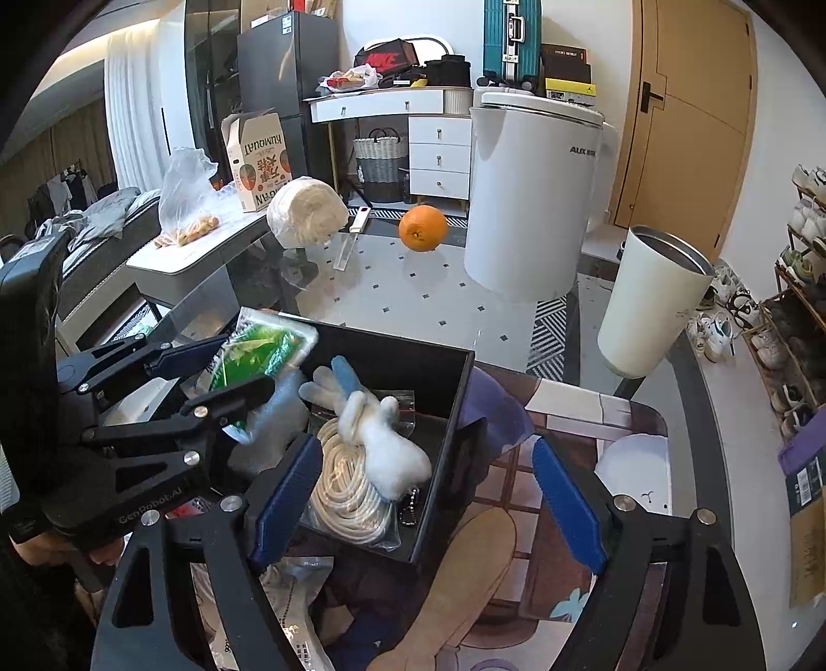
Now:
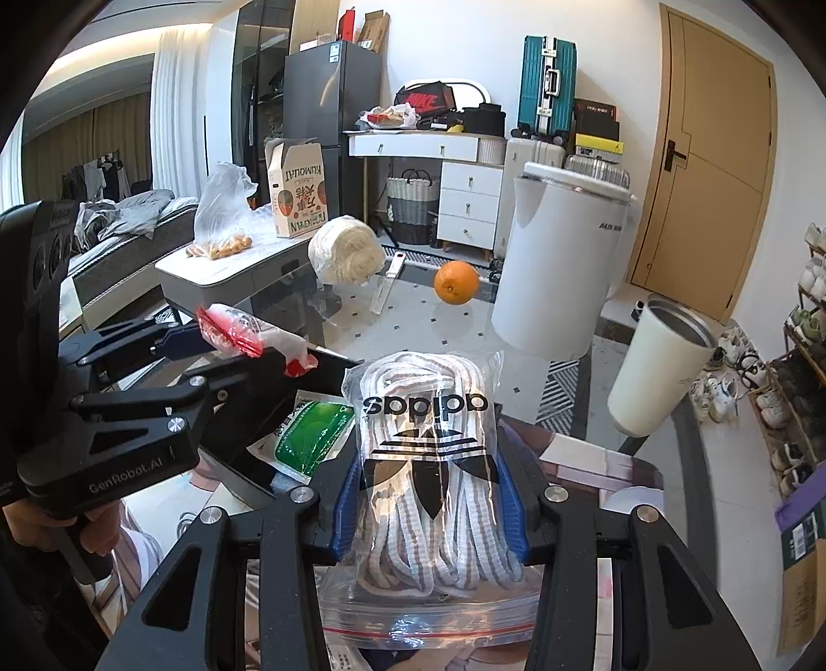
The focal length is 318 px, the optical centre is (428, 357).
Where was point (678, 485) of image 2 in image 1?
[680, 427]
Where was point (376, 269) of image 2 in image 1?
[339, 226]
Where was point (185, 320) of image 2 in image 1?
[162, 312]
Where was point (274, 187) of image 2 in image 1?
[234, 163]
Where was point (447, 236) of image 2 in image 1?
[421, 190]
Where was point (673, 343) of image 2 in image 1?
[666, 272]
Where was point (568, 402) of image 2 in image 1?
[558, 347]
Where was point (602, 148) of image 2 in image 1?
[574, 91]
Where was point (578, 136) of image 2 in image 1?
[548, 80]
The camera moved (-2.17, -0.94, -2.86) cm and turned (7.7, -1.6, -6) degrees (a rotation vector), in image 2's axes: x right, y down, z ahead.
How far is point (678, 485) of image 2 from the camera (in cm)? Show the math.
Match in image 1: (680, 427)
Lens distortion: too large to triangulate
Depth by eye ≈ 22.6 cm
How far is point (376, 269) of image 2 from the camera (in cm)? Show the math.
Match in image 1: (339, 226)
Lens distortion: too large to triangulate
Depth by eye ≈ 51.6 cm
